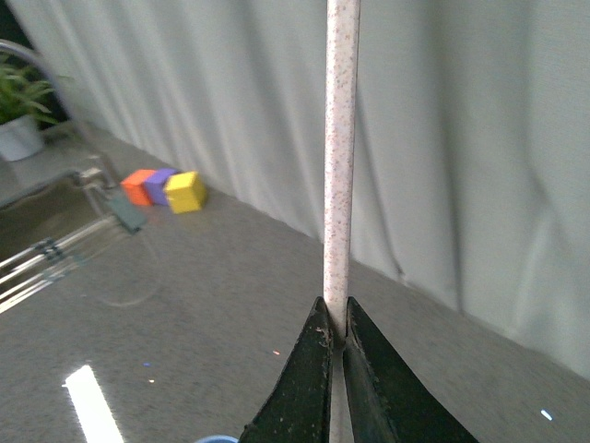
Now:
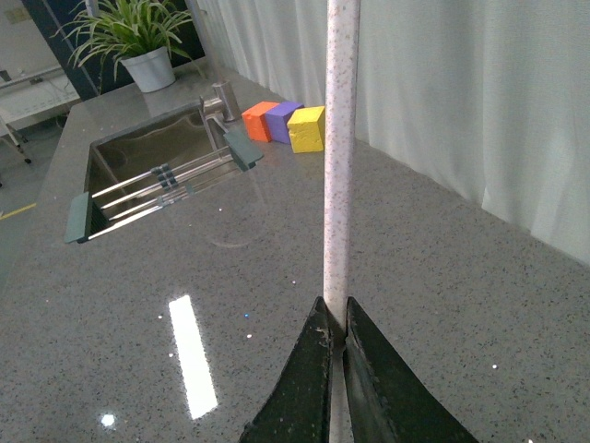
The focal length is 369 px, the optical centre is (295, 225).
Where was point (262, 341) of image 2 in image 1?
[161, 381]
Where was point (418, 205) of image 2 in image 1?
[277, 247]
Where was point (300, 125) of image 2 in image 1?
[176, 190]
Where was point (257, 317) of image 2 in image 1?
[156, 363]
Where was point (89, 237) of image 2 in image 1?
out of view
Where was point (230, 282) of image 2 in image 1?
[128, 340]
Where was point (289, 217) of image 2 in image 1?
[175, 273]
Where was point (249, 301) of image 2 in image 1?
[147, 352]
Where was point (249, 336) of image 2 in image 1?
[151, 381]
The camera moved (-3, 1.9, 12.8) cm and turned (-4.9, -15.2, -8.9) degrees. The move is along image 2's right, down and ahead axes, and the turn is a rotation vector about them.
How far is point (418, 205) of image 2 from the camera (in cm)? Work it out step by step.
Same point in image 1: (277, 247)
Lens distortion: small
Corrected for the turn = (277, 247) rotated by (4.9, 15.2, 8.9) degrees = (375, 220)
Disparity in x = 375 - 418 = -43 px
Pixels from centre = 375 - 295 = 80 px
Depth = (focal length * move right - pixels from centre * move ahead) / disparity = (369 * (-3) - 80 * 12.8) / (-43) = (-1107 - 1024) / (-43) = -2131 / (-43) = 49.6 cm
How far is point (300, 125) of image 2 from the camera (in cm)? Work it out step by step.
Same point in image 1: (176, 190)
Lens distortion: small
Corrected for the turn = (176, 190) rotated by (4.9, 15.2, 8.9) degrees = (286, 150)
Disparity in y = 150 - 125 = 25 px
Pixels from centre = 150 - 225 = -75 px
Depth = (focal length * move down - pixels from centre * move ahead) / disparity = (369 * 1.9 - (-75) * 12.8) / 25 = (701.1 - (-960)) / 25 = 1661.1 / 25 = 66.4 cm
